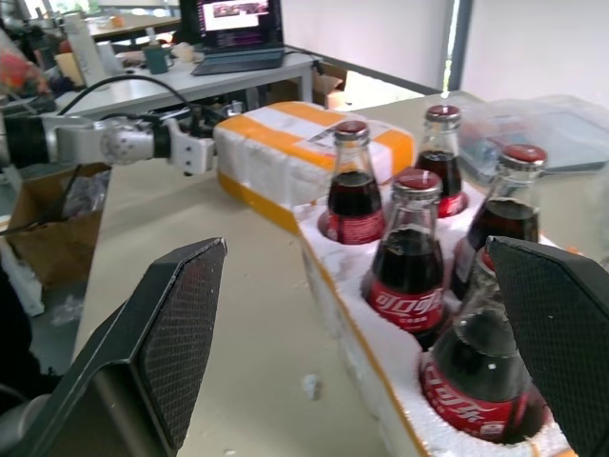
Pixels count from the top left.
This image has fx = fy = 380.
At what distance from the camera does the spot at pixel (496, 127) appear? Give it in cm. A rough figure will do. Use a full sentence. The estimated depth of the spot at pixel (496, 127) from the camera is 60 cm.
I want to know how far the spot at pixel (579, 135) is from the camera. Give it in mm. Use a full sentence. The z-distance from the camera to the spot at pixel (579, 135) is 564 mm.
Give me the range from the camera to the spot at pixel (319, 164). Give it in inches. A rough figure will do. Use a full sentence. The range from the camera to the spot at pixel (319, 164) is 16 in.
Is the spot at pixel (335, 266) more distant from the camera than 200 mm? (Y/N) Y
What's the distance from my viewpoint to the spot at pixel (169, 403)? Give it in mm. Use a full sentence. The spot at pixel (169, 403) has a depth from the camera of 66 mm.
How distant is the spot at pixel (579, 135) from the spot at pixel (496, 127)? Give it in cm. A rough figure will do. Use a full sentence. The estimated distance from the spot at pixel (579, 135) to the spot at pixel (496, 127) is 11 cm.
